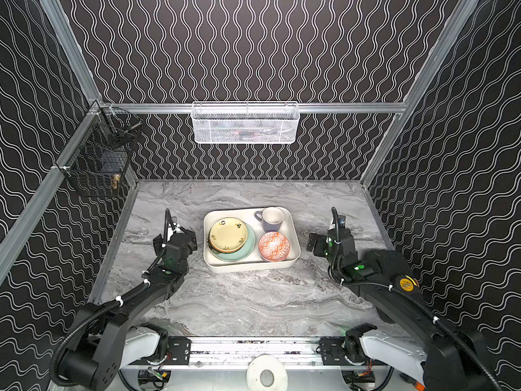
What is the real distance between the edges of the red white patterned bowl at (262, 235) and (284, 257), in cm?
11.7
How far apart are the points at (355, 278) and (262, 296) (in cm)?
37.6
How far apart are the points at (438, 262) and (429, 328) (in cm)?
47.7
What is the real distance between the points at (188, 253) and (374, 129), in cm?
92.4
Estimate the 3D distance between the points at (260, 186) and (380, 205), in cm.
57.1
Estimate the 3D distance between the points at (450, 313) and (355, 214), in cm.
47.5
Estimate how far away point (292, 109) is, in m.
0.947
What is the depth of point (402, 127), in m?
0.990
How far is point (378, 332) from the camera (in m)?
0.638
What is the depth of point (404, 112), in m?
0.941
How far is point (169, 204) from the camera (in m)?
1.131
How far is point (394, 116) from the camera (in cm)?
99.0
